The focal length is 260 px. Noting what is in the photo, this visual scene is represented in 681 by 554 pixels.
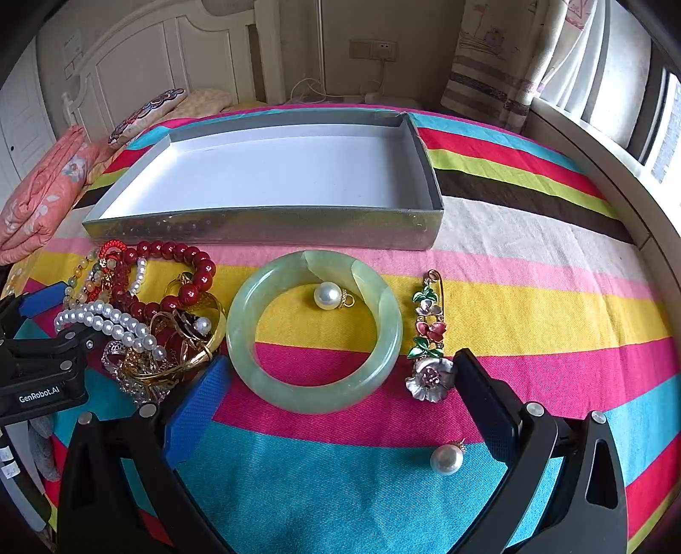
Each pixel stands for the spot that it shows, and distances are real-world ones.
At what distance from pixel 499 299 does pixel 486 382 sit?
6.9cm

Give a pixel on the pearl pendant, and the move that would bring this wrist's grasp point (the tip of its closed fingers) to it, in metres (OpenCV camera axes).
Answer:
(327,295), offset (-0.008, -0.030, -0.009)

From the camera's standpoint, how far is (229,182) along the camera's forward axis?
0.643 feet

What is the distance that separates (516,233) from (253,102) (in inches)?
42.06

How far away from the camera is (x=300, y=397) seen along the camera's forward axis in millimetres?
88

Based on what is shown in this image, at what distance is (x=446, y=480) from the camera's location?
0.078 m

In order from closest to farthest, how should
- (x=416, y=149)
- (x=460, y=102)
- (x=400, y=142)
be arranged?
(x=416, y=149) → (x=400, y=142) → (x=460, y=102)

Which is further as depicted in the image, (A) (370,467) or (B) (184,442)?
(A) (370,467)

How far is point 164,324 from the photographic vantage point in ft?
0.348

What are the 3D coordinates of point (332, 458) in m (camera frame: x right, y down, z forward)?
(-0.004, 0.070, 0.087)

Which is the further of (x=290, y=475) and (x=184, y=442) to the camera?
(x=290, y=475)

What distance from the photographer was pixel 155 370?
0.094 m

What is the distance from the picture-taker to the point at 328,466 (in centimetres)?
8.5

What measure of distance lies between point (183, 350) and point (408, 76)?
1.084 metres

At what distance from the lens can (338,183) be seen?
0.618ft

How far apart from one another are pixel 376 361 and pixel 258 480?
2.81 inches

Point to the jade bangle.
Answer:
[314,333]

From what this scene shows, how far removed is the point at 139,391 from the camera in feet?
0.297

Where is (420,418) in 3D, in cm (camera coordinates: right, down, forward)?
(3.3, 5.7, 9.6)
